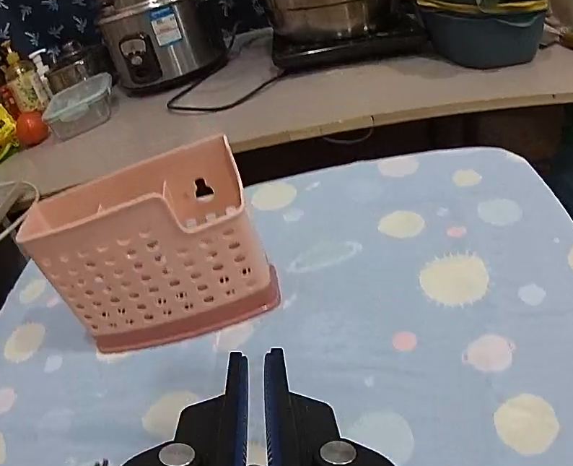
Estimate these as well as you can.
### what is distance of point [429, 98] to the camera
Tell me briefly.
The distance between the lens and point [429, 98] is 58.8 cm.

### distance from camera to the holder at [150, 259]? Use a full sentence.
The z-distance from the camera to the holder at [150, 259] is 33.3 cm.

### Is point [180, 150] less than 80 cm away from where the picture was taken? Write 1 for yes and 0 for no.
1

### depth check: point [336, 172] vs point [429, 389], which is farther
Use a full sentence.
Of point [336, 172] and point [429, 389], the one farther from the camera is point [336, 172].

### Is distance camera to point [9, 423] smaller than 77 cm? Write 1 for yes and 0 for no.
1

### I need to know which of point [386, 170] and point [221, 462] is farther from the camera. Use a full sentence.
Of point [386, 170] and point [221, 462], the camera is farther from point [386, 170].

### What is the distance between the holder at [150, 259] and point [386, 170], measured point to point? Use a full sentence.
As the crow flies, the holder at [150, 259] to point [386, 170] is 30.4 cm.

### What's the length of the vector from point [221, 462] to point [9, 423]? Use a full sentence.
The segment joining point [221, 462] and point [9, 423] has a length of 39.4 cm.

